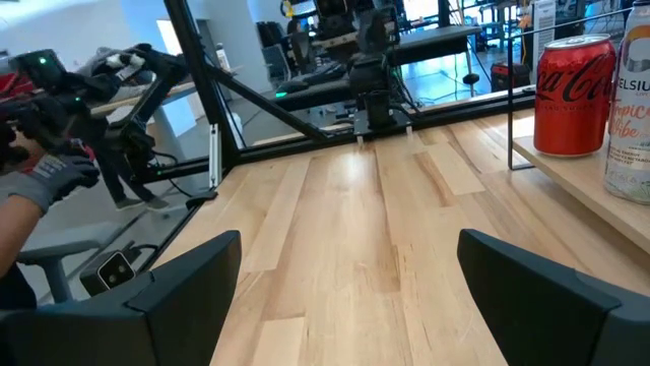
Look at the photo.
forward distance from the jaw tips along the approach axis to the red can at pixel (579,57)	25 cm
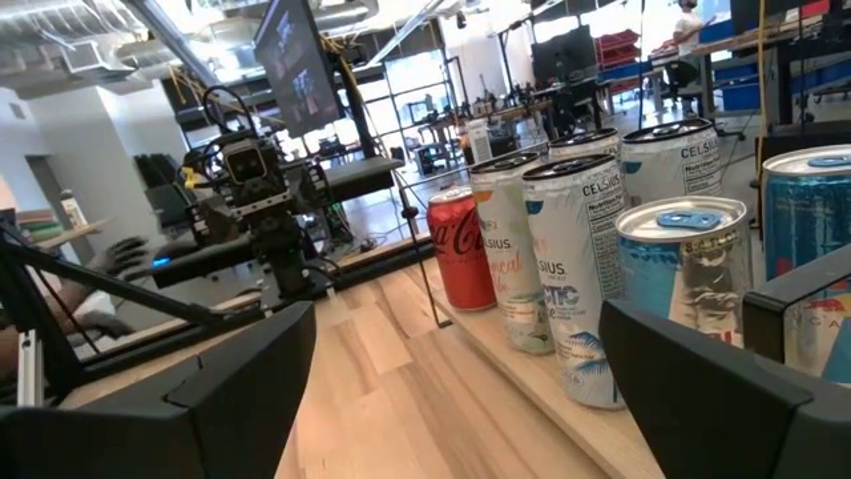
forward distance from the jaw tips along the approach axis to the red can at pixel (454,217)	30 cm
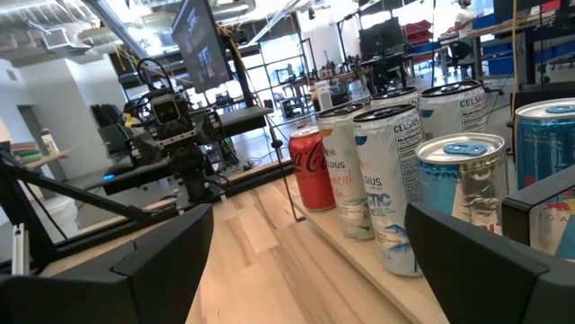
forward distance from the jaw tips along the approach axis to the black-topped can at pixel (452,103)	17 cm
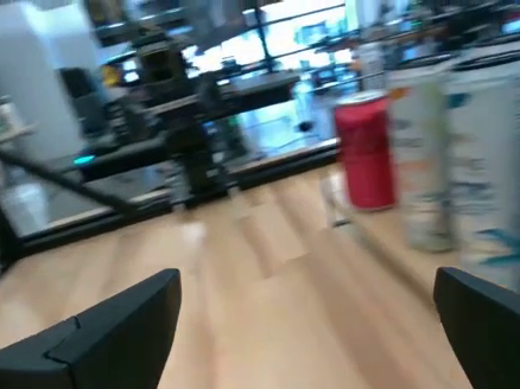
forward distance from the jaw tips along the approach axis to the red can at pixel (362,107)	30 cm
